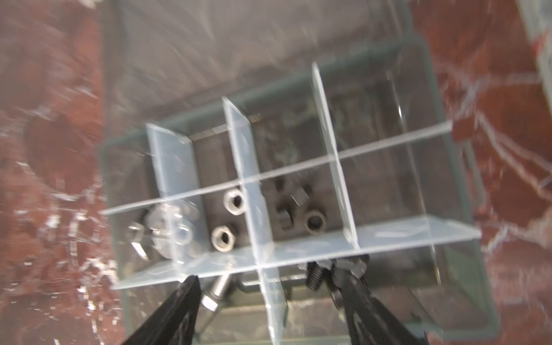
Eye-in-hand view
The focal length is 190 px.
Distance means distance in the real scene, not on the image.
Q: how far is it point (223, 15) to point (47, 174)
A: 0.323 meters
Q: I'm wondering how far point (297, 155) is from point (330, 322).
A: 0.158 meters
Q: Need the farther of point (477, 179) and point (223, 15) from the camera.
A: point (223, 15)
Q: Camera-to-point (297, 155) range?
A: 0.200 meters
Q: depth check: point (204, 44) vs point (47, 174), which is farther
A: point (47, 174)
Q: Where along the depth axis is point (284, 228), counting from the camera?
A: 0.185 meters
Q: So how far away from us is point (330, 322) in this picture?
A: 0.192 meters
